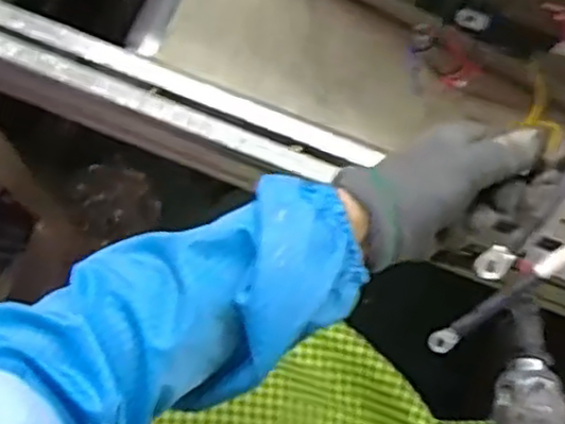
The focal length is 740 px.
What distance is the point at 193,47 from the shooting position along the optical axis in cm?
56.0

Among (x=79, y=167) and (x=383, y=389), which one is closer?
(x=383, y=389)

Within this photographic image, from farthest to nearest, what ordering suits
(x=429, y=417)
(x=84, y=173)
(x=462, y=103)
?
(x=84, y=173) > (x=429, y=417) > (x=462, y=103)

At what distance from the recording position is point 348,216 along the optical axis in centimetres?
42.4

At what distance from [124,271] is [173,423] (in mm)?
229

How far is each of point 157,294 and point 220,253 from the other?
4.1 cm

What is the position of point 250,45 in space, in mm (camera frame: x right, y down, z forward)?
(-23, -124, 560)

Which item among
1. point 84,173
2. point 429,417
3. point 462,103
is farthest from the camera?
point 84,173

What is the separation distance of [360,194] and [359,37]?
187 millimetres

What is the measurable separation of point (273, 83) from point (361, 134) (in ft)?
0.250

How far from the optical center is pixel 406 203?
0.414 meters

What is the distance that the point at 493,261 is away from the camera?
13.53 inches

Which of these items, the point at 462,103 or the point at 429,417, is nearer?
the point at 462,103

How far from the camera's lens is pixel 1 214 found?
0.944m

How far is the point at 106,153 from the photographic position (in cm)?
129.1

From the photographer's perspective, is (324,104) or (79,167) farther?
(79,167)

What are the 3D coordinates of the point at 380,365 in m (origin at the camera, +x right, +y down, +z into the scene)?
(0.087, 0.136, 0.640)

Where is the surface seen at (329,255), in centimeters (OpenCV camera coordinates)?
(2.7, 2.5, 40.9)

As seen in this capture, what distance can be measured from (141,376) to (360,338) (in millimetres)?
301

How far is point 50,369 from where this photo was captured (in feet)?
1.214

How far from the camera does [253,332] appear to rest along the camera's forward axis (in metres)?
0.404

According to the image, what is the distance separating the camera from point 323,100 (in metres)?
0.553

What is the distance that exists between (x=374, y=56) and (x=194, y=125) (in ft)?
0.473
